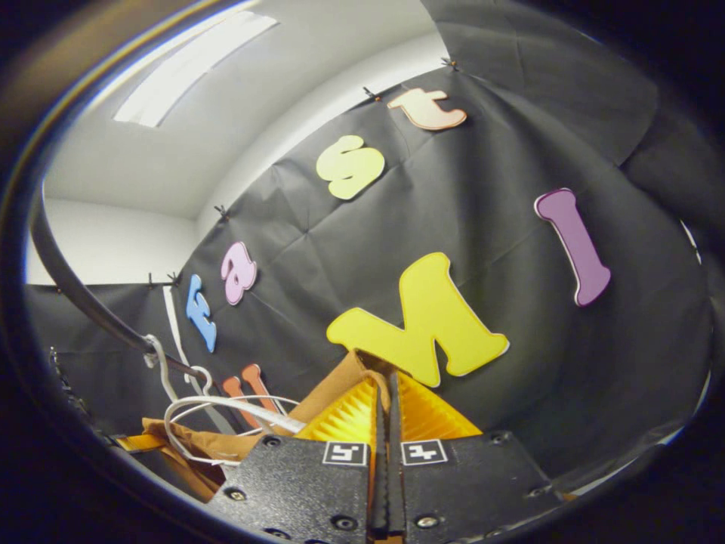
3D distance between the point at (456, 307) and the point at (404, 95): 849 millimeters
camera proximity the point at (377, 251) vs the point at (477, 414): The point at (477, 414)
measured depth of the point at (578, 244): 350 millimeters
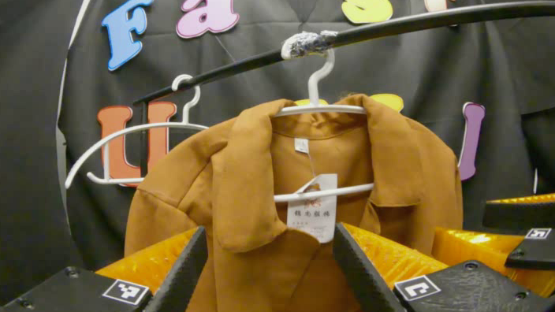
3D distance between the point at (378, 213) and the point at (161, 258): 199 millimeters
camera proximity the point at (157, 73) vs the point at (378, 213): The point at (378, 213)
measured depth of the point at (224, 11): 651 millimeters
